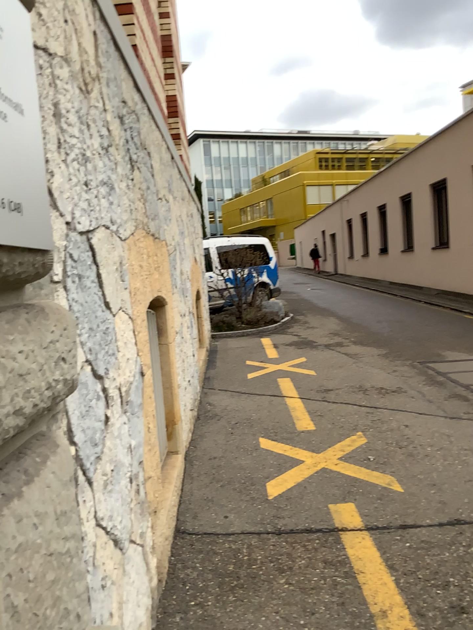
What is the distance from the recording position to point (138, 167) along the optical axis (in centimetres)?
263

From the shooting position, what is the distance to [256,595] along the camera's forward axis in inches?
85.4

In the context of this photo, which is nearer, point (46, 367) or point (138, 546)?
point (46, 367)

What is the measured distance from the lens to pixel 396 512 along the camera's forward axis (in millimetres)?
2822

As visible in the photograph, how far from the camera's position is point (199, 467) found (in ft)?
11.6

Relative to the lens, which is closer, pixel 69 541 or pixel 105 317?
pixel 69 541

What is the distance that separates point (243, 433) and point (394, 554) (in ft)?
6.14

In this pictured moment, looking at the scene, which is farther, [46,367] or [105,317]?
[105,317]

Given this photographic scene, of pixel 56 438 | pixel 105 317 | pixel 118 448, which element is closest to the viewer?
pixel 56 438

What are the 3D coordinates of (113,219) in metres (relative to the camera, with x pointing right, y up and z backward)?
(-0.43, 0.32, -1.85)

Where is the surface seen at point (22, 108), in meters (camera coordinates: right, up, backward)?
(-0.32, 0.30, -0.79)

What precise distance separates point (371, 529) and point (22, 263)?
7.97ft

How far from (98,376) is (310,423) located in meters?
3.06

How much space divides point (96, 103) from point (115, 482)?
4.29 ft

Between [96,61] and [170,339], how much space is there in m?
1.82

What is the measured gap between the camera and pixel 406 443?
3.75 m

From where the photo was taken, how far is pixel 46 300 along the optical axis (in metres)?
0.93

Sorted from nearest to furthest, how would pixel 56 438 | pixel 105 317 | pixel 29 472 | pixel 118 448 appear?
pixel 29 472 < pixel 56 438 < pixel 105 317 < pixel 118 448

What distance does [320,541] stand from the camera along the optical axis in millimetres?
2607

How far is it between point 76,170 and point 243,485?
2.37 metres

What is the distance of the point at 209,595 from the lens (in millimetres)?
2170

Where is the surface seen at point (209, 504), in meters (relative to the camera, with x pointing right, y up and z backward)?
(-0.15, -1.13, -3.01)

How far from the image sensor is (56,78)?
4.31 ft
